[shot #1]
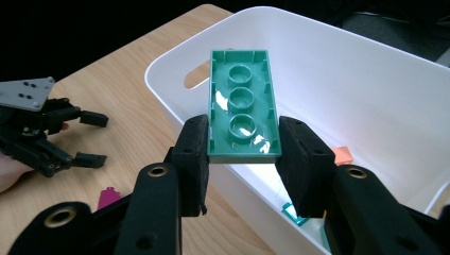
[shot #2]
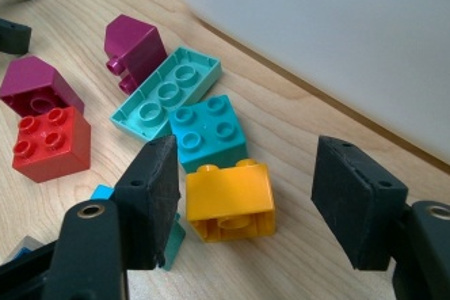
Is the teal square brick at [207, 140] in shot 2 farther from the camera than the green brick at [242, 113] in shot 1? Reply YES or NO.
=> YES.
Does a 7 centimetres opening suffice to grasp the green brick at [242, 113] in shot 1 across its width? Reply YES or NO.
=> YES.
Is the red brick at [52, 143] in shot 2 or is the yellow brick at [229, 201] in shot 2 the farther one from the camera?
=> red brick
